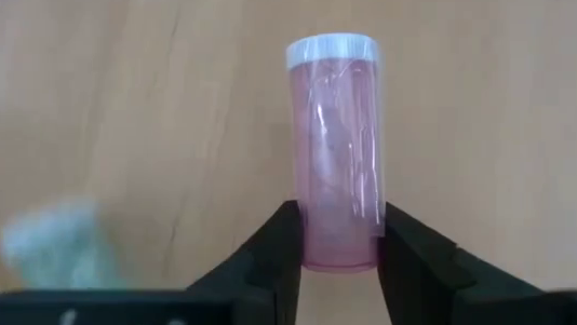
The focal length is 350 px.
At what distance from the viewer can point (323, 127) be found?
0.09 m

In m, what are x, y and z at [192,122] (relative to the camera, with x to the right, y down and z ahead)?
(-0.039, -0.016, 0.142)

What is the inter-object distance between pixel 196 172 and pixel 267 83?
4.7cm

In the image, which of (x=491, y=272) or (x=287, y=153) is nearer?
(x=491, y=272)

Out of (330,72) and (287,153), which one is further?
(287,153)

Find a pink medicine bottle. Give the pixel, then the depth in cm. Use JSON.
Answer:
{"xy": [334, 152], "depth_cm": 8.9}

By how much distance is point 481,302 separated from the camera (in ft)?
0.17

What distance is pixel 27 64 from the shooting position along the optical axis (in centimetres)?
13.7

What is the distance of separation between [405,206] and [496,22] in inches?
4.09

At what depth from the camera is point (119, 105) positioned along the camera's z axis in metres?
0.14

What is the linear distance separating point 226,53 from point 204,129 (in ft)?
0.11

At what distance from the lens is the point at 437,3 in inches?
6.46

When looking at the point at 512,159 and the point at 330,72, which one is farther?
the point at 512,159

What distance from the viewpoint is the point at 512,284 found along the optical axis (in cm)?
6.0

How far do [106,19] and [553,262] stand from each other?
0.726ft

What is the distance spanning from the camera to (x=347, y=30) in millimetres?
156

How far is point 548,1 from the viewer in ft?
0.57

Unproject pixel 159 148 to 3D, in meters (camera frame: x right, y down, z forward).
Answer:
(-0.051, -0.006, 0.139)
